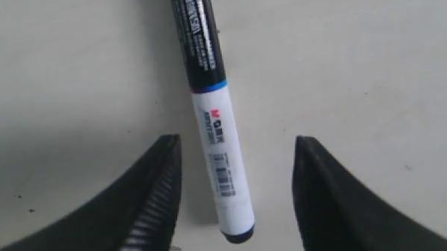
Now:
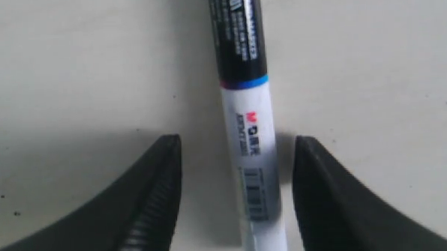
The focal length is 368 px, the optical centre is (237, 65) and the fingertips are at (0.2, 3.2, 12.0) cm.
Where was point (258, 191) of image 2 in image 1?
[225, 172]
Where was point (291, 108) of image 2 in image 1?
[247, 105]
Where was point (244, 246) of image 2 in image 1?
[220, 220]
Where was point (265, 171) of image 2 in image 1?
[230, 155]
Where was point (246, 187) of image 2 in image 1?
[216, 170]
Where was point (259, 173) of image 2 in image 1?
[225, 157]
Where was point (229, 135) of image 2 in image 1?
[200, 128]
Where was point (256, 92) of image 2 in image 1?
[218, 94]
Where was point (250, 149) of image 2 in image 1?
[216, 138]
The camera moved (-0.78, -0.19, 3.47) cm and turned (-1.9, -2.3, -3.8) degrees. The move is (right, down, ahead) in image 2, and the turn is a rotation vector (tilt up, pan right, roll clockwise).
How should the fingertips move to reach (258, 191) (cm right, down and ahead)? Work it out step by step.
Same point in image 1: (225, 172)
Lens distortion: small
With the camera's turn undone = (225, 172) rotated by (1.9, 2.3, 3.8) degrees = (233, 158)
Disparity in y = 158 - 191 = -33 px
Pixels from centre = 158 - 65 = 93 px
Depth = (focal length * move down - pixels from centre * move ahead) / disparity = (368 * (-0.19) - 93 * 3.47) / (-33) = (-69.92 - 322.71) / (-33) = -392.63 / (-33) = 11.9 cm
Right of the camera = (x - centre x) * depth / focal length = (258 - 237) * 11.9 / 368 = 0.7 cm
Down from the camera = (y - centre y) * depth / focal length = (191 - 65) * 11.9 / 368 = 4.1 cm
Offset = (right, down, depth) - fingertips = (0.7, 4.1, 11.9) - (0.2, 3.2, 12.0) = (0.5, 0.9, -0.1) cm
Between the fingers? yes
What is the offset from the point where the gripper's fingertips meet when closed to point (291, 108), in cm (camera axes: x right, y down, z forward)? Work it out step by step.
Same point in image 1: (247, 105)
Lens distortion: small
With the camera's turn undone = (247, 105) rotated by (1.9, 2.3, 3.8) degrees = (259, 94)
Disparity in x = 259 - 291 = -32 px
Pixels from centre = 259 - 237 = 22 px
Depth = (focal length * move right - pixels from centre * move ahead) / disparity = (368 * (-0.78) - 22 * 3.47) / (-32) = (-287.04 - 76.34) / (-32) = -363.38 / (-32) = 11.4 cm
Right of the camera = (x - centre x) * depth / focal length = (291 - 237) * 11.4 / 368 = 1.7 cm
Down from the camera = (y - centre y) * depth / focal length = (108 - 65) * 11.4 / 368 = 1.3 cm
Offset = (right, down, depth) - fingertips = (1.7, 1.3, 11.4) - (0.2, 3.2, 12.0) = (1.5, -1.9, -0.6) cm
Between the fingers? no
